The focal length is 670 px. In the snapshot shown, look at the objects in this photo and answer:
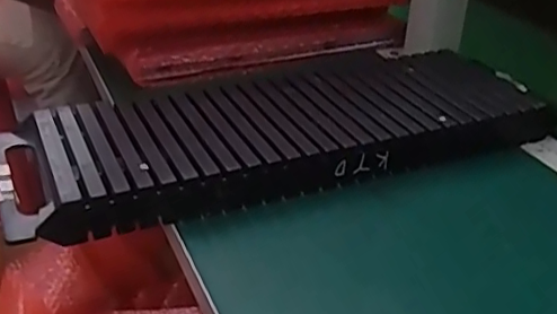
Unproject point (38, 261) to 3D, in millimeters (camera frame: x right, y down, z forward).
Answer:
(-390, 170, 1082)

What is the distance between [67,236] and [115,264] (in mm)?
712

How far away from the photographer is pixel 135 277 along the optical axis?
1.131 m

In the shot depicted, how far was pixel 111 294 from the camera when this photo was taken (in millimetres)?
1128

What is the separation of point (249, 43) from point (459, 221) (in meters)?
0.313

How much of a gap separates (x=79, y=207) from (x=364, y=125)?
22.5 centimetres

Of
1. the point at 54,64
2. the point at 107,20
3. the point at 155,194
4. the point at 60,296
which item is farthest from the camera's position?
the point at 54,64

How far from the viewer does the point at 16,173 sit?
0.474m

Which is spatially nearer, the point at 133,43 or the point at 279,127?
the point at 279,127

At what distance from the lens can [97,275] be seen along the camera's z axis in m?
1.103

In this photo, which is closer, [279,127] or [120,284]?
[279,127]

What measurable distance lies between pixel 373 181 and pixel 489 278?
0.416 ft

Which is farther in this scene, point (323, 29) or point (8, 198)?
point (323, 29)

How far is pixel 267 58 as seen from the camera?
2.293 feet

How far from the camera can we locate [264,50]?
27.18 inches

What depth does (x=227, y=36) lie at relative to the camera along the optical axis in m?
0.664

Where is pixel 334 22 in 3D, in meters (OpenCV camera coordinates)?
(0.060, -0.146, 0.719)

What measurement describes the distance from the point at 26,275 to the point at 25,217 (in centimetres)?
70.9

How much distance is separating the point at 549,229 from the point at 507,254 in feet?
0.152

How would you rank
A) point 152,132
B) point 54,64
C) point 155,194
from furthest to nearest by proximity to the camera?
1. point 54,64
2. point 152,132
3. point 155,194

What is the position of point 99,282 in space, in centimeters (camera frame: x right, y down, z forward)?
(-29.5, 20.7, 110.1)

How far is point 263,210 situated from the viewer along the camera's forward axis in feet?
1.547

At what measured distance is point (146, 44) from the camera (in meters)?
0.634
